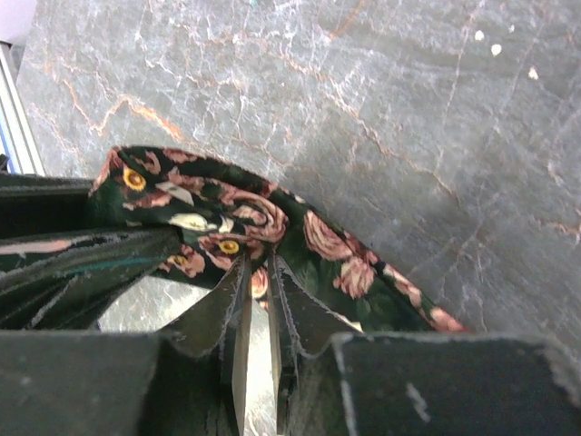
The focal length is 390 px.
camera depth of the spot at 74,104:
0.319 meters
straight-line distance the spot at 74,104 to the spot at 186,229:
0.263 meters
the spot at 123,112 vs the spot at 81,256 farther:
the spot at 123,112
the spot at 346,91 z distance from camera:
0.157 meters
